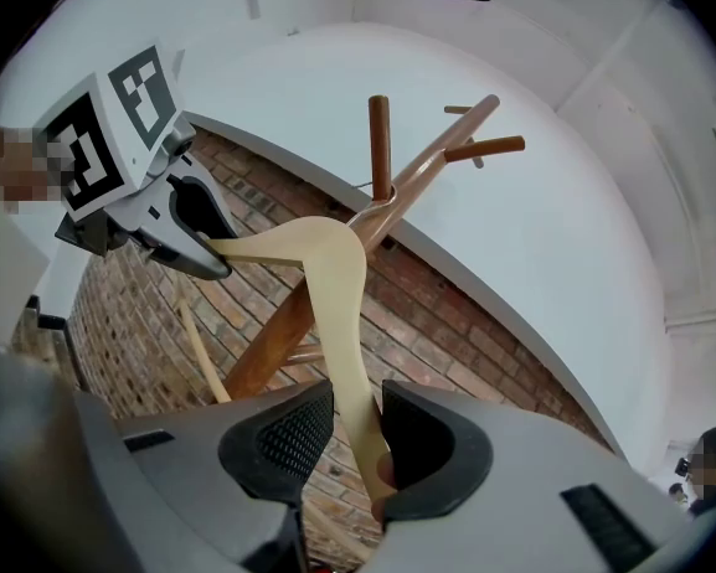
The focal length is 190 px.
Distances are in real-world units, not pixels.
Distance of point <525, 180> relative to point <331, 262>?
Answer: 0.620 metres
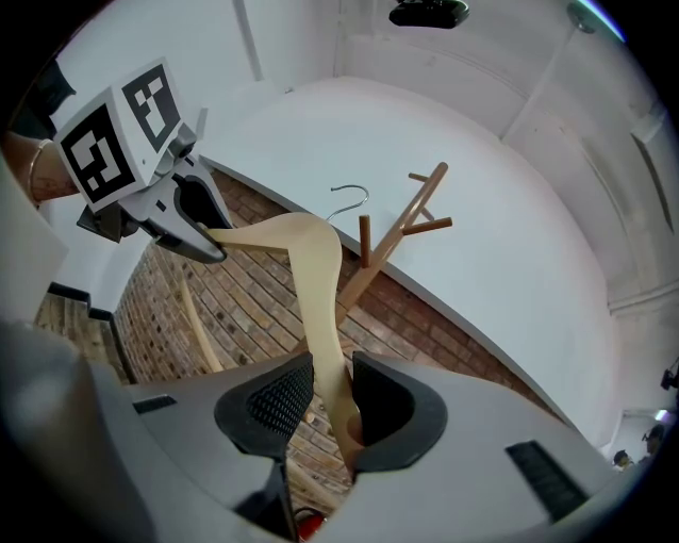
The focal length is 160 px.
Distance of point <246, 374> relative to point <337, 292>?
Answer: 0.515 metres
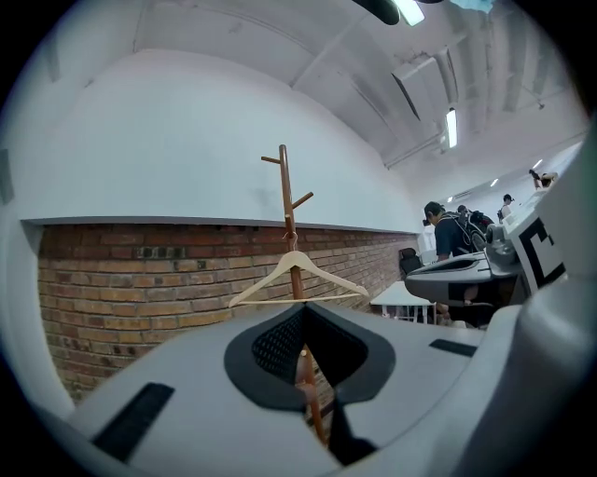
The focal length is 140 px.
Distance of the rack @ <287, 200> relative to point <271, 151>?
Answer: 0.459 metres
